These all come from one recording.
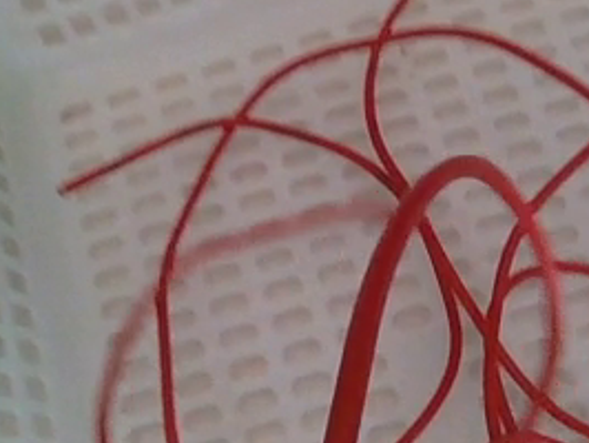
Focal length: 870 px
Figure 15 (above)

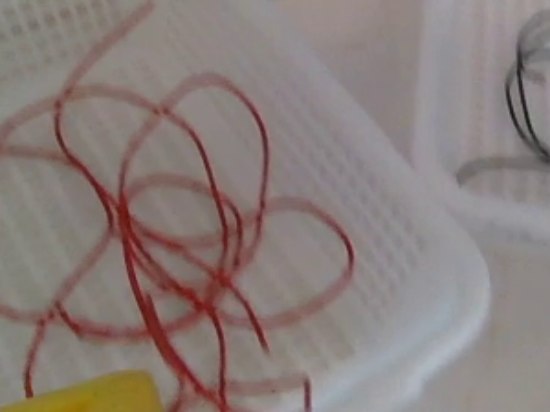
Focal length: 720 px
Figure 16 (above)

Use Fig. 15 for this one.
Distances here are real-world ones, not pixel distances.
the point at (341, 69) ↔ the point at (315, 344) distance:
0.09 metres.
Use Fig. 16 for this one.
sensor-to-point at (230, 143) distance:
0.47 metres.
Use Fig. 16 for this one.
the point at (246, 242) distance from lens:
0.44 metres.
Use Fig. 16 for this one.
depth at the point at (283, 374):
0.40 metres.
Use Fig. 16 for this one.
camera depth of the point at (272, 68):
0.41 metres.
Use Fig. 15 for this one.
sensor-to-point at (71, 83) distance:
0.27 metres.
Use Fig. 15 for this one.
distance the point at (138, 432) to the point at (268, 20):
0.13 metres.
